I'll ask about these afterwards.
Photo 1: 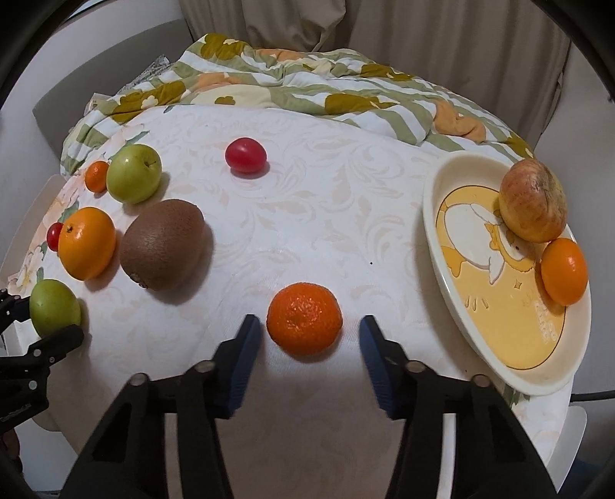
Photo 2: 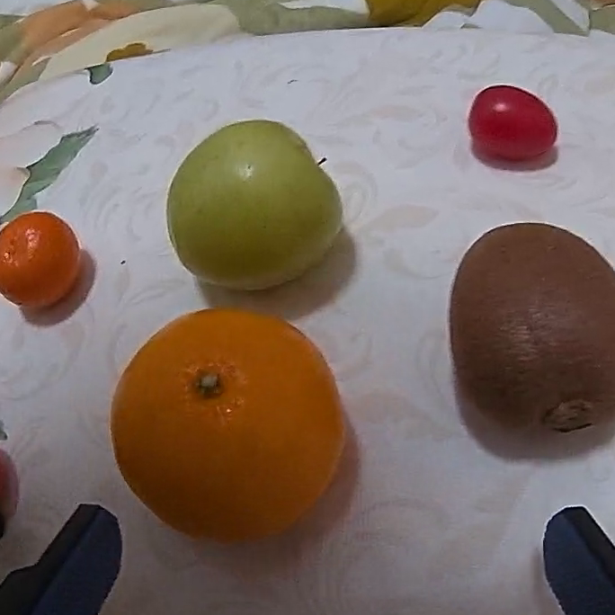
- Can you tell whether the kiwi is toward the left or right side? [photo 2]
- right
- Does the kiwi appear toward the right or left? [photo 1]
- left
